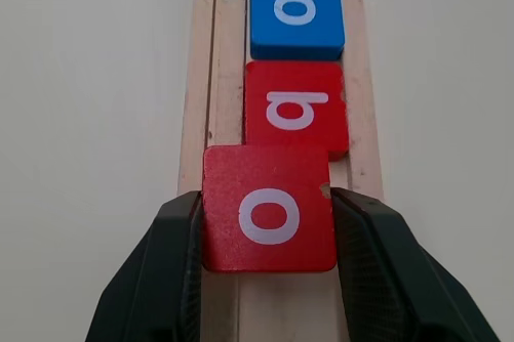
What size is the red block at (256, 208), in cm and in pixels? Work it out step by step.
Actual span ≈ 2.9 cm
Edge pixels: (203, 208), (330, 208)
Span in the image = 330 - 203 = 127 px
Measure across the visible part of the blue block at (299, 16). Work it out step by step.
Actual span ≈ 2.7 cm
Edge pixels: (250, 16), (342, 16)
Span in the image = 342 - 250 = 92 px
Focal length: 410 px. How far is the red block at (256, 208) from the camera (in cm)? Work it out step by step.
Depth = focal length × actual span / span in the image = 410 × 2.9 / 127 = 9.4 cm
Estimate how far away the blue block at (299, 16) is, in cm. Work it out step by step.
Depth = focal length × actual span / span in the image = 410 × 2.7 / 92 = 12.0 cm
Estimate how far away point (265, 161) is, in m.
0.095
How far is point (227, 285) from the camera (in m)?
0.104
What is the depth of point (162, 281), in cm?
6.6
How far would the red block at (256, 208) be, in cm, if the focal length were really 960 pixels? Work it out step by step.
Depth = focal length × actual span / span in the image = 960 × 2.9 / 127 = 21.9 cm
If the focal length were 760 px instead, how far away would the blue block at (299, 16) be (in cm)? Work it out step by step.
Depth = focal length × actual span / span in the image = 760 × 2.7 / 92 = 22.3 cm
